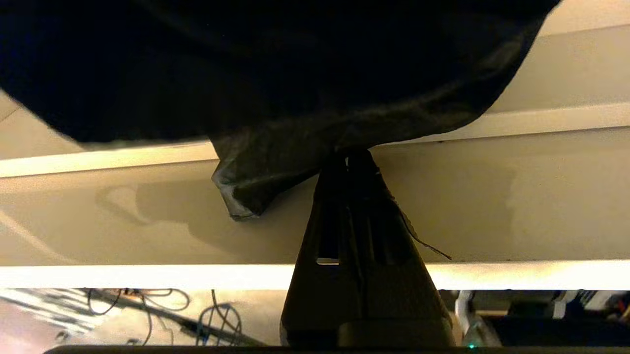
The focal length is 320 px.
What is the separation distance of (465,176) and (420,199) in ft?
0.066

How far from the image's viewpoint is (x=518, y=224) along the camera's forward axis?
11.4 cm

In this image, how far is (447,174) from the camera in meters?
0.127

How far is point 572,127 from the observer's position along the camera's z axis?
129 millimetres

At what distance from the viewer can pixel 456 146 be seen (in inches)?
5.37

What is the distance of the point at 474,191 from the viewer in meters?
0.120

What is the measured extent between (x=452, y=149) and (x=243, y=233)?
0.096m

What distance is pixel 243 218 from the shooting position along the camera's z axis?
0.132 meters

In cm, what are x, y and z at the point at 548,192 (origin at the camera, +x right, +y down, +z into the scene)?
(8.4, 0.4, 11.4)

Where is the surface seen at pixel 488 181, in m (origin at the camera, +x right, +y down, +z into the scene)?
(0.065, 0.000, 0.121)

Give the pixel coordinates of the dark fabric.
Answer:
(295,98)

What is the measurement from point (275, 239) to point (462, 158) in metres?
0.085

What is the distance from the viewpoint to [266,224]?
0.134 meters

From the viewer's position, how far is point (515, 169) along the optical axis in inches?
4.76
